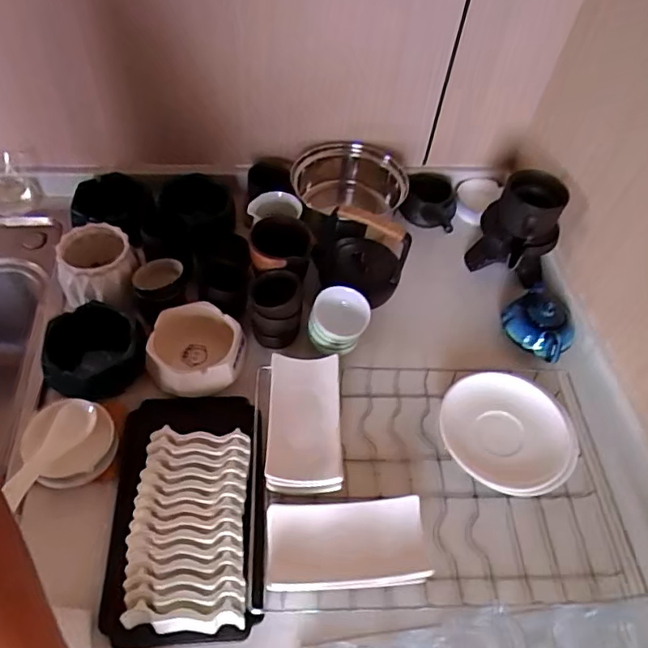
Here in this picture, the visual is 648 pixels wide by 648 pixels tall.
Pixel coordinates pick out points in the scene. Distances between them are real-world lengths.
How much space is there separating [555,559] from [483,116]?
69.2cm

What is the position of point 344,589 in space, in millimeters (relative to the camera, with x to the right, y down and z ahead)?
(19, 248, 516)

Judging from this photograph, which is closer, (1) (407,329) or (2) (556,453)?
(2) (556,453)

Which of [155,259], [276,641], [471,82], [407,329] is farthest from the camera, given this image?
[471,82]

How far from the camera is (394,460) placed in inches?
24.65

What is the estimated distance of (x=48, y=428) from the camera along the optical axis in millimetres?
585

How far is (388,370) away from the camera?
68.1 cm

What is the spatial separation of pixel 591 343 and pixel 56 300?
726mm

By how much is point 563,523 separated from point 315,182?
0.598 m

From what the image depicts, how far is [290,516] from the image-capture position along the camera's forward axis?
538 millimetres

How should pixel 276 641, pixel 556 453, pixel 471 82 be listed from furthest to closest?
pixel 471 82, pixel 556 453, pixel 276 641

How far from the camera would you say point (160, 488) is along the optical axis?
54.5 cm

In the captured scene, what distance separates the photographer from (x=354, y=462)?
625mm

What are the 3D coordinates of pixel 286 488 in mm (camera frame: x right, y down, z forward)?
(-38, 164, 551)

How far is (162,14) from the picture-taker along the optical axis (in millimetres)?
837

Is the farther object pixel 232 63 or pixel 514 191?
pixel 232 63

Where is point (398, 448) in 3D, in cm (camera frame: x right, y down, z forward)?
(8.5, 14.3, 63.5)

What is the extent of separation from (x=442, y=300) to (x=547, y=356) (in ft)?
0.555

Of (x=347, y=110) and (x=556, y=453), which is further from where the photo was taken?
(x=347, y=110)

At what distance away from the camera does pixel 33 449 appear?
576 mm

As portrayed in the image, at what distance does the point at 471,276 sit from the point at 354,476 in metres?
0.369

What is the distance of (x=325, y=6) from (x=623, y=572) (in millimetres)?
751

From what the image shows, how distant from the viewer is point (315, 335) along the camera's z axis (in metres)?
0.666
